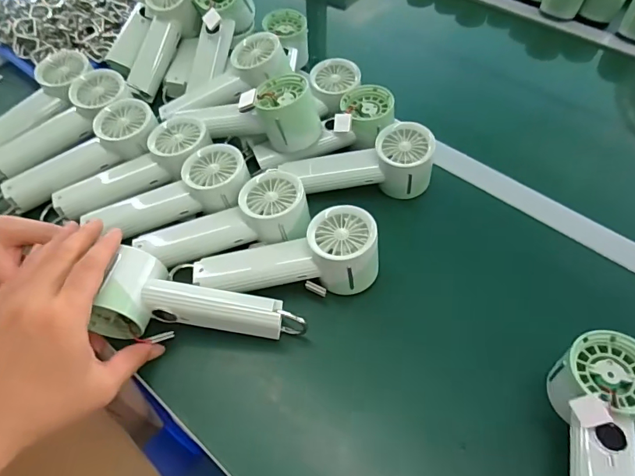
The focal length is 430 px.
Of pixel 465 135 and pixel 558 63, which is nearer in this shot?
pixel 558 63

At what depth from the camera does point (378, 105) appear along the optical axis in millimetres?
515

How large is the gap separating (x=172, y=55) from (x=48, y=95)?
165 millimetres

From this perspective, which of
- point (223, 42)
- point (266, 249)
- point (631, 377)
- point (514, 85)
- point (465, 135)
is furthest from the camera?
point (465, 135)

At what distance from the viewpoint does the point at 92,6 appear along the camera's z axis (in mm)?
666

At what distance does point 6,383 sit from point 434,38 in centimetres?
105.0

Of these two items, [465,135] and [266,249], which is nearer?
[266,249]

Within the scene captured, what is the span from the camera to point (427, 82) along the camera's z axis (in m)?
1.118

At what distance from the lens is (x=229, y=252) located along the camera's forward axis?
16.54 inches

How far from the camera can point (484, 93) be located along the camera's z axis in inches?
40.16

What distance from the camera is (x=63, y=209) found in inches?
17.81

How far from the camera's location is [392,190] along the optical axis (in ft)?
1.588

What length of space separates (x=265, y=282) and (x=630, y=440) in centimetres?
30.7

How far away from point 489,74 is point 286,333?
2.841 ft

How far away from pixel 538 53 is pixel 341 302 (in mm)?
753

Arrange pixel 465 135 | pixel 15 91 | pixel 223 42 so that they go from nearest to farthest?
pixel 223 42 < pixel 15 91 < pixel 465 135

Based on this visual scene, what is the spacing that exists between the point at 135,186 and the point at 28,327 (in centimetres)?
20.9

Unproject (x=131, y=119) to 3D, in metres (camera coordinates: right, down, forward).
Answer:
(-0.206, -0.132, 0.483)

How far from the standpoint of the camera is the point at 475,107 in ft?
3.466

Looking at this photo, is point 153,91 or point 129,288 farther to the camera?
point 153,91

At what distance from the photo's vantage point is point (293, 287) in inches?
16.15

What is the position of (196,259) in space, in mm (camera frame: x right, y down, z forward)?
(-116, 20, 417)

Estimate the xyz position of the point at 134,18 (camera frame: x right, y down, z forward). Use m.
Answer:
(-0.259, -0.313, 0.619)
